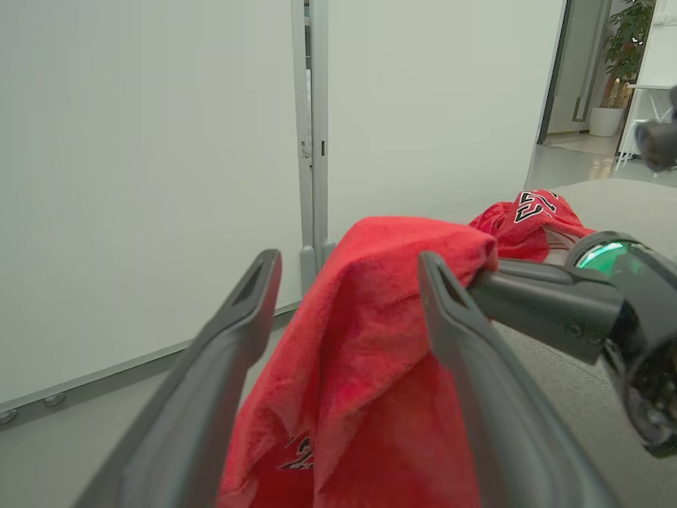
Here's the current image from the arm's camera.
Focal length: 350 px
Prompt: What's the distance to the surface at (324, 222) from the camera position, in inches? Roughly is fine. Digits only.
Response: 36

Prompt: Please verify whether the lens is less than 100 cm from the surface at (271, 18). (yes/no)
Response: yes

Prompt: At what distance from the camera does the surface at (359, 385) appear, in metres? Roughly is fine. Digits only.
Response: 0.12

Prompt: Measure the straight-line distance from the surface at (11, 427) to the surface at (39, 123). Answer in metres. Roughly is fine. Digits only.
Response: 0.61

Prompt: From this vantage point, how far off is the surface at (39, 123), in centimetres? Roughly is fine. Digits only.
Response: 52

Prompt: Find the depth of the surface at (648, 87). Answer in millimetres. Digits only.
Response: 3010

